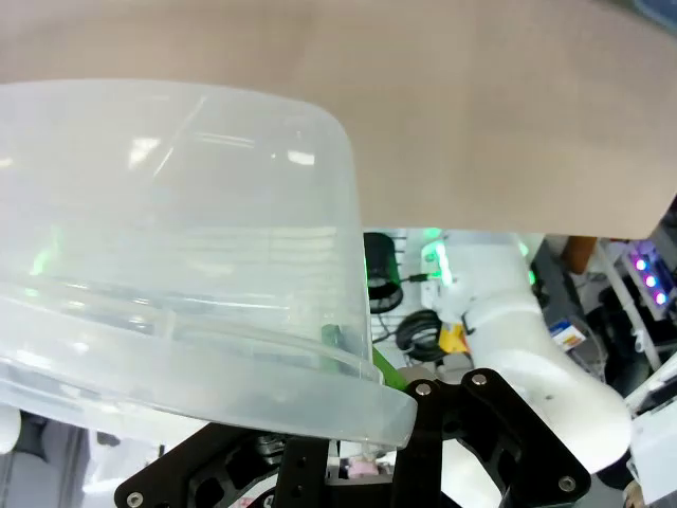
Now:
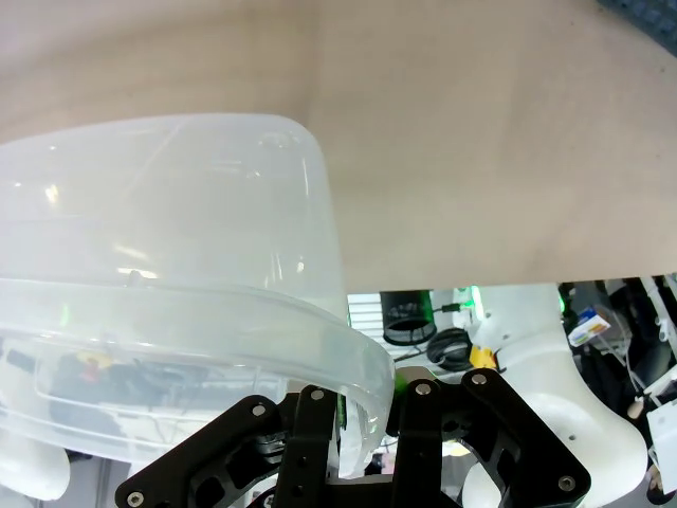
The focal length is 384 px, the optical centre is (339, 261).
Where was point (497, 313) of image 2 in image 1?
[465, 278]
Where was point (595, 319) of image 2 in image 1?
[569, 330]
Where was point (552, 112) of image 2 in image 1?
[498, 38]
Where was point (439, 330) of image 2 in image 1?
[407, 302]
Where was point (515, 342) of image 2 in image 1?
[483, 302]
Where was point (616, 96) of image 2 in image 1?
[558, 28]
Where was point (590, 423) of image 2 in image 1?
[565, 381]
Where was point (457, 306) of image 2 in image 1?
[425, 276]
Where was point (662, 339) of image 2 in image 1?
[639, 350]
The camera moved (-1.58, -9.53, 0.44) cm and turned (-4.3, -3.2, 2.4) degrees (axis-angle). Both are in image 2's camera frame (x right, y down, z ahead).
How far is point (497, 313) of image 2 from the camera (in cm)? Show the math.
Match in image 1: (465, 278)
Lens distortion: too large to triangulate
Depth by eye: about 49.3 cm
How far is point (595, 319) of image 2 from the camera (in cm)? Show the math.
Match in image 1: (569, 330)
Lens distortion: too large to triangulate
Depth by eye: about 131.2 cm
